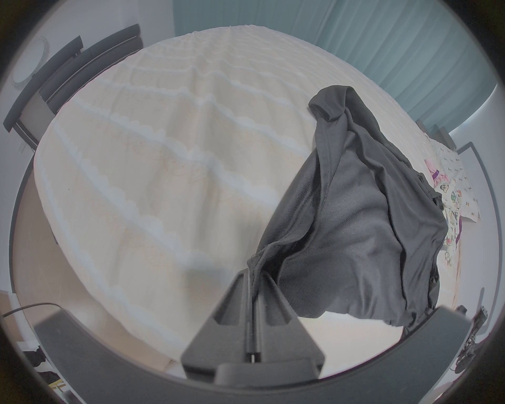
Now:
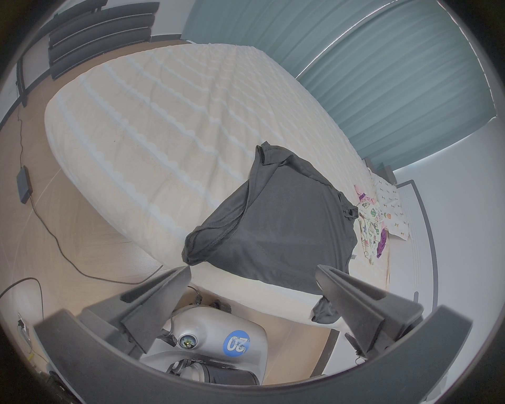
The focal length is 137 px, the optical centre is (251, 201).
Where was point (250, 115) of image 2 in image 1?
[269, 81]
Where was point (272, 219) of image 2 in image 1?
[348, 271]
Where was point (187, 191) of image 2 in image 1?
[161, 260]
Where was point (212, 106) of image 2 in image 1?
[201, 82]
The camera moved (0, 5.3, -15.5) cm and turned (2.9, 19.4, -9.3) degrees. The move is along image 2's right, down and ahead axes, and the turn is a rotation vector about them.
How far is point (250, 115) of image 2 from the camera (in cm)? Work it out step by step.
Match in image 1: (269, 81)
Lens distortion: too large to triangulate
Depth ≈ 36.3 cm
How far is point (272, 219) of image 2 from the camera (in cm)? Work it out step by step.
Match in image 1: (348, 271)
Lens distortion: too large to triangulate
Depth ≈ 29.0 cm
